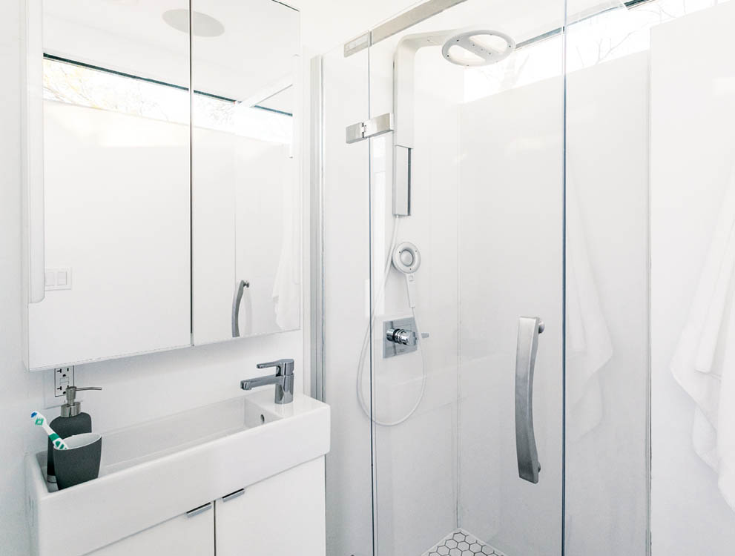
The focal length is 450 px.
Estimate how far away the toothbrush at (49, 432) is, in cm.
95.5
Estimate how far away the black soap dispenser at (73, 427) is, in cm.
107.9
